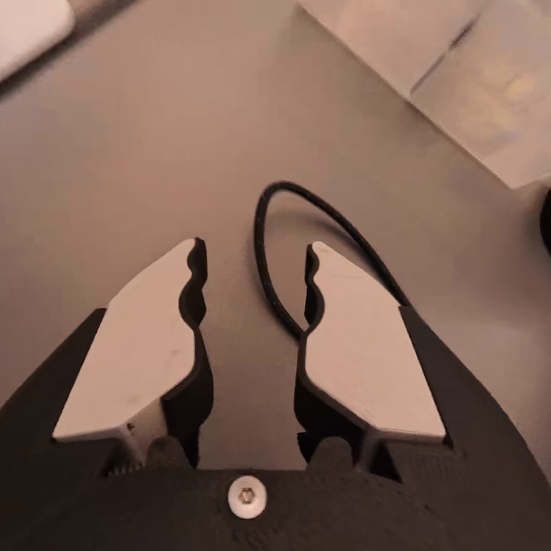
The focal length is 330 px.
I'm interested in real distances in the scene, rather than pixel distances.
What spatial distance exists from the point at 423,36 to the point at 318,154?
0.12m

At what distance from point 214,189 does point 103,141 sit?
0.08 meters

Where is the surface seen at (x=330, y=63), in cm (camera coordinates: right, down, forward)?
(4.8, -19.2, 29.6)

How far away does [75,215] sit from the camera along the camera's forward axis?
0.20 m

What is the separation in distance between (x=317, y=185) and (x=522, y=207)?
208 mm

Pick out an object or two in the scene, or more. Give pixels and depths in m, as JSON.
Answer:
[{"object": "grey table", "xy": [119, 215], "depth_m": 0.209}]

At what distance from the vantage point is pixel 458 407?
6.9cm

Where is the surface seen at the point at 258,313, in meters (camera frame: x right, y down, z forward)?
(-0.013, 0.025, 0.223)

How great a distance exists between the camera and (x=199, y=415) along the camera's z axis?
75mm

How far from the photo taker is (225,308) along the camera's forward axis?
8.54 inches

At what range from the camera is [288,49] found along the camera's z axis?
11.25 inches

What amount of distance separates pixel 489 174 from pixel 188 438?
1.119 feet

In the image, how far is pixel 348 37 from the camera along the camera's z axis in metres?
0.30

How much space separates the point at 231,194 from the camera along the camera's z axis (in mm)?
237

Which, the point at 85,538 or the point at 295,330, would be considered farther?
the point at 295,330

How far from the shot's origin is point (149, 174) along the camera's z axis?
22.2 cm
